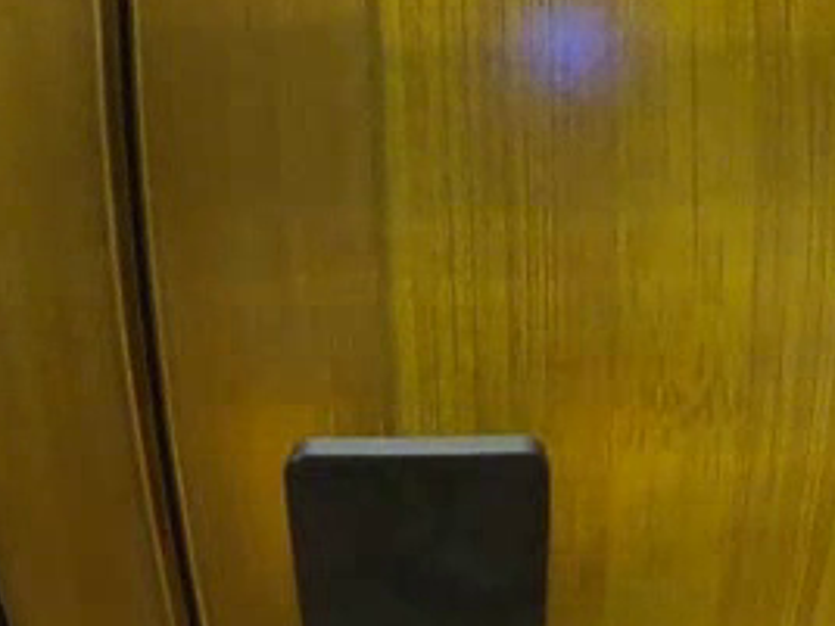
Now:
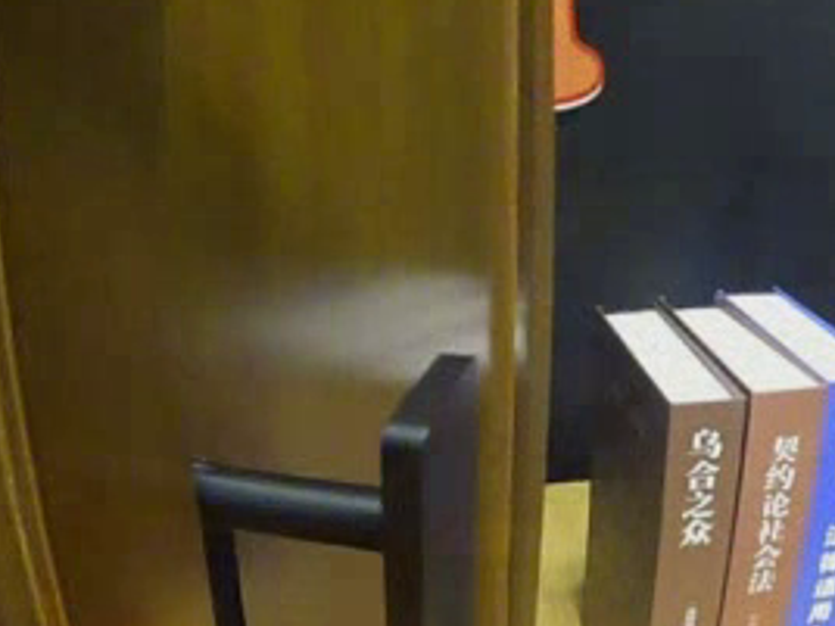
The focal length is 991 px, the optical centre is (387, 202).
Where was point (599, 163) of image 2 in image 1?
out of view
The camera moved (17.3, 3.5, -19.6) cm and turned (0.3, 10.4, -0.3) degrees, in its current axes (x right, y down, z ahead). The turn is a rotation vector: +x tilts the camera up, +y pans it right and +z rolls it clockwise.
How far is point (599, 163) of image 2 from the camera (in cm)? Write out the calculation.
In image 1: out of view, so can't triangulate
Depth by eye: about 85.9 cm
